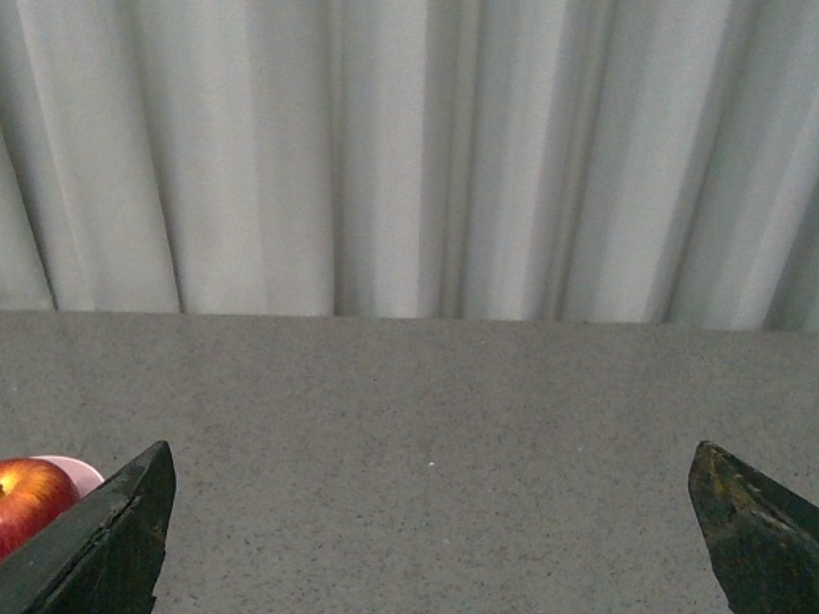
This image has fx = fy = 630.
Prompt: how far is the apple off the gripper centerline, left or right?
Response: 21.6 cm left.

Prompt: Is the apple still farther away than 10 cm along the line the tool tip is pointing?
Response: Yep.

Prompt: Tell me whether the hand should shift up or down, as the wrist camera sees it, to point at the apple.
Response: Down.

